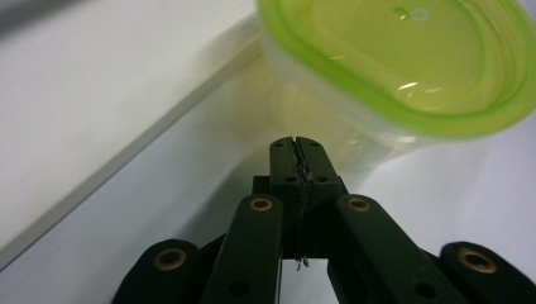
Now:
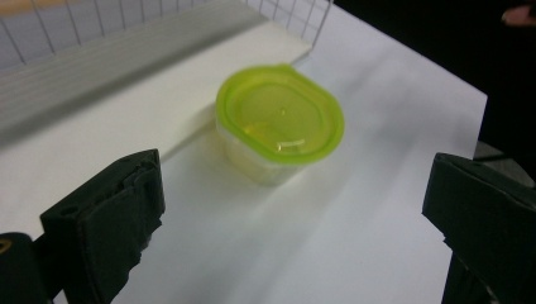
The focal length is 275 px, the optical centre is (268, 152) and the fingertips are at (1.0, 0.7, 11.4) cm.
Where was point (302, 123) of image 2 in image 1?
[442, 47]
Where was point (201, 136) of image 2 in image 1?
[227, 81]
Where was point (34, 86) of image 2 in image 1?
out of view
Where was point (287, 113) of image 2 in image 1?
[409, 19]
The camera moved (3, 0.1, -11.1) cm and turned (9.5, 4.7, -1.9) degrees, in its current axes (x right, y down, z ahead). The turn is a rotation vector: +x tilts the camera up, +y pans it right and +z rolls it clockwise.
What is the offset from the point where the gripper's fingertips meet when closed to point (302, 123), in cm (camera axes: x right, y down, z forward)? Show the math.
Match in image 1: (442, 47)
Lens distortion: small
Corrected for the turn = (442, 47) rotated by (-9.5, -4.7, 1.9) degrees = (407, 105)
Disparity in x = 407 - 302 = 105 px
Pixels from centre = 407 - 268 = 139 px
Depth = (focal length * move right - pixels from centre * move ahead) / disparity = (275 * 3 - 139 * (-11.1)) / 105 = (825 - (-1542.9)) / 105 = 2367.9 / 105 = 22.6 cm
Right of the camera = (x - centre x) * depth / focal length = (302 - 268) * 22.6 / 275 = 2.8 cm
Down from the camera = (y - centre y) * depth / focal length = (123 - 152) * 22.6 / 275 = -2.4 cm
From the fingertips = (right, down, depth) - fingertips = (2.8, -2.4, 22.6) - (1.0, 0.7, 11.4) = (1.8, -3.1, 11.2) cm
Between the fingers? no
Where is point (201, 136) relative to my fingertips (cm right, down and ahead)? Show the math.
Match in image 1: (227, 81)
Lens distortion: small
Corrected for the turn = (227, 81) rotated by (-9.5, -4.7, 1.9) degrees = (207, 126)
Disparity in y = 126 - 136 = -10 px
Pixels from centre = 126 - 152 = -26 px
Depth = (focal length * move down - pixels from centre * move ahead) / disparity = (275 * 0.1 - (-26) * (-11.1)) / (-10) = (27.5 - 288.6) / (-10) = -261.1 / (-10) = 26.1 cm
Right of the camera = (x - centre x) * depth / focal length = (201 - 268) * 26.1 / 275 = -6.4 cm
Down from the camera = (y - centre y) * depth / focal length = (136 - 152) * 26.1 / 275 = -1.5 cm
From the fingertips = (right, down, depth) - fingertips = (-6.4, -1.5, 26.1) - (1.0, 0.7, 11.4) = (-7.4, -2.2, 14.7) cm
Between the fingers? no
